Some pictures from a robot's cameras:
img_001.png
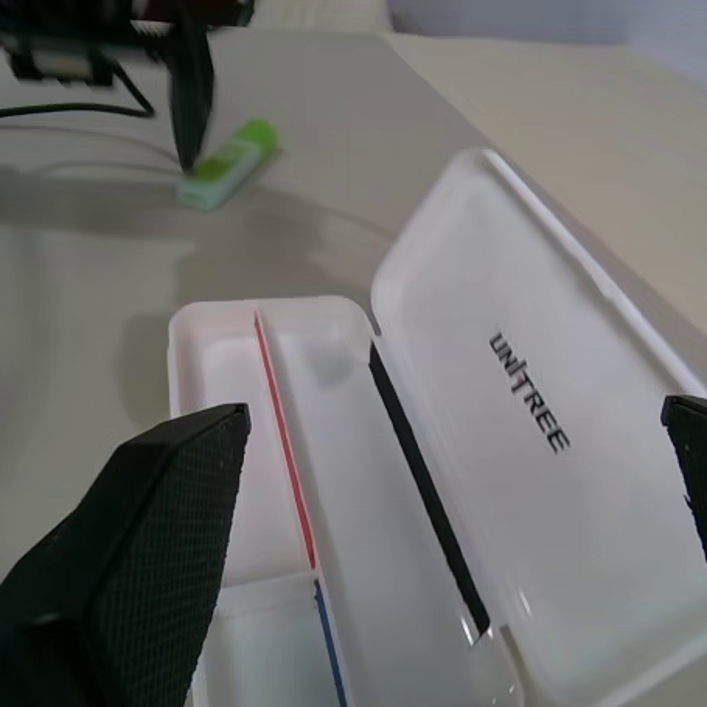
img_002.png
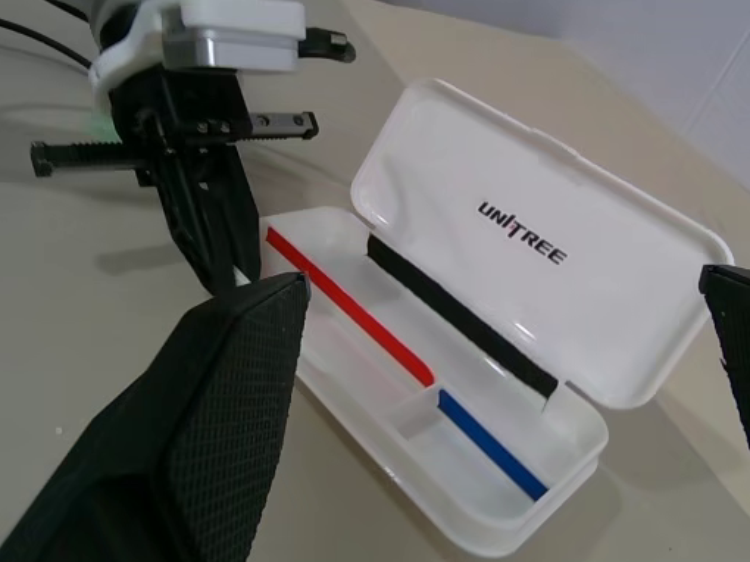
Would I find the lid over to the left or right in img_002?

right

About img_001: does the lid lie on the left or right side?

right

